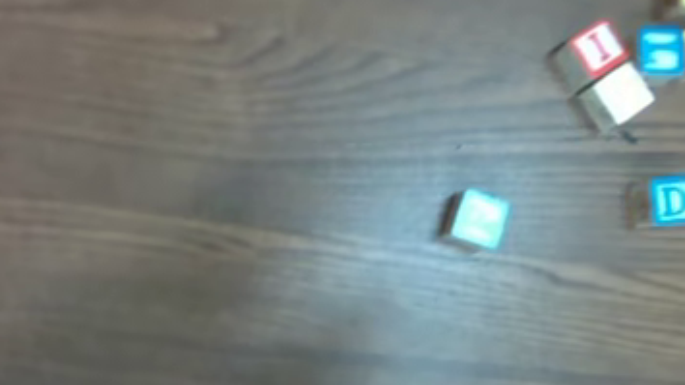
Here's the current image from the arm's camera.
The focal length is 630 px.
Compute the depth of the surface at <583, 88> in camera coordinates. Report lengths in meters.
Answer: 0.412 m
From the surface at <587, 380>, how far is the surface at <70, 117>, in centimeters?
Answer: 36.5 cm
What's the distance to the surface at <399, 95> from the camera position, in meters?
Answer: 0.415 m
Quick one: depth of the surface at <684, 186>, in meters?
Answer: 0.384 m
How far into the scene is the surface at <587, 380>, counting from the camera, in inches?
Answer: 15.6 in
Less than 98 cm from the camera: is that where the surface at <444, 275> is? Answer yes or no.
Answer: yes
